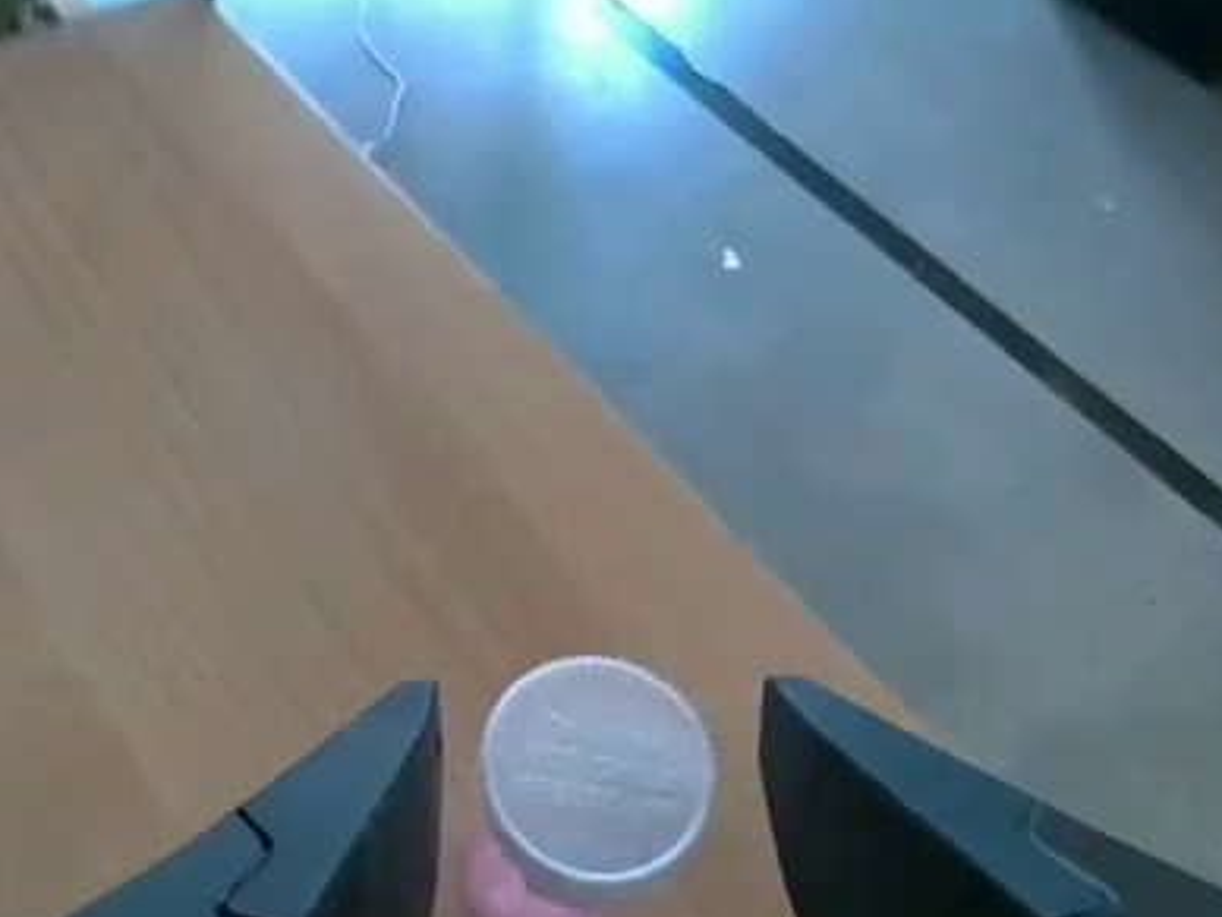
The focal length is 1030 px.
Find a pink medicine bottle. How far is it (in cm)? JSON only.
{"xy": [593, 776], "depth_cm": 11.2}
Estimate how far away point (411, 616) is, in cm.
18.9
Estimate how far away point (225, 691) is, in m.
0.178
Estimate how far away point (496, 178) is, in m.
1.659
